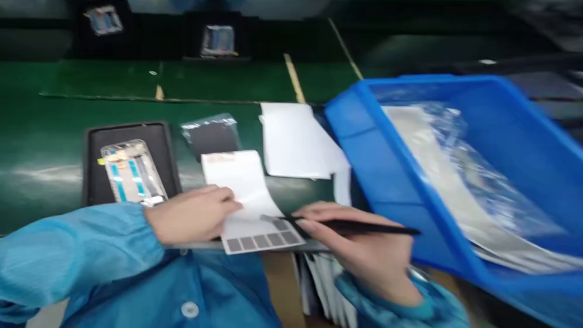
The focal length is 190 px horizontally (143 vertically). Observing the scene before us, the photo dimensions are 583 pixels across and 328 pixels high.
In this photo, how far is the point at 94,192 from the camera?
0.199 m

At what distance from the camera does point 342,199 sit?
42.7 centimetres

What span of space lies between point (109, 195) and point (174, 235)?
14.6 cm

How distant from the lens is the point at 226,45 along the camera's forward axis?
40.9 centimetres

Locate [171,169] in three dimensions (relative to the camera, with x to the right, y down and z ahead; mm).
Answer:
(-174, 18, 269)

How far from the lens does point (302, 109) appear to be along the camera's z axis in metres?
0.443

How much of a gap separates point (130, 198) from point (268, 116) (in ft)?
1.067

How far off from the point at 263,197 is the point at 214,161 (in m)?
0.113

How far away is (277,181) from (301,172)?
0.046 m

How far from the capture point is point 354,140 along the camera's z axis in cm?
44.1

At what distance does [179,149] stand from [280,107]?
0.775 feet

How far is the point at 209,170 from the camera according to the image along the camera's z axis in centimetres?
30.9

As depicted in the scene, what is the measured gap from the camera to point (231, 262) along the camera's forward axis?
43.2 cm

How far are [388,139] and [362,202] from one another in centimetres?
14.6

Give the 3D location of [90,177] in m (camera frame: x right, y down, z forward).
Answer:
(-0.282, 0.040, 0.192)

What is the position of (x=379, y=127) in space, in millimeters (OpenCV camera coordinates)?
(116, -75, 394)

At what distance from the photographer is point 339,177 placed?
1.441 feet

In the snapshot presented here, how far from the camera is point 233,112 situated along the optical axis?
1.219 ft
